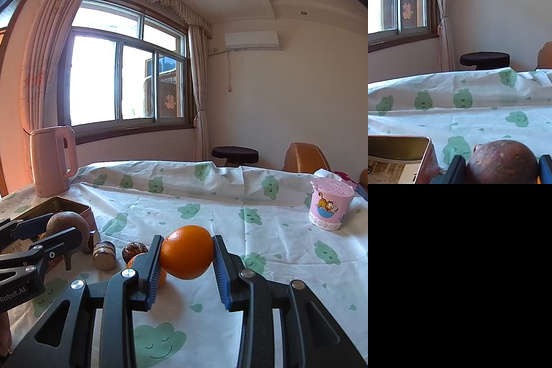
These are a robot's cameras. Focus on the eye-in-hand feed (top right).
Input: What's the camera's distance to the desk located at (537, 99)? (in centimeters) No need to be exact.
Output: 40
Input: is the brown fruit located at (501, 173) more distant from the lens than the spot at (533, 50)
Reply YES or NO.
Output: NO.
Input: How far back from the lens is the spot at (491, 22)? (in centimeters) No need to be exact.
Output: 237
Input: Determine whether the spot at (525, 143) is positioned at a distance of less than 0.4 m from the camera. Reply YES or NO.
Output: YES.
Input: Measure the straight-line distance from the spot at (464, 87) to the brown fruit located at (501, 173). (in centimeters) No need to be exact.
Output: 34
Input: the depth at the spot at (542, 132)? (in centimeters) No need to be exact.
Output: 29
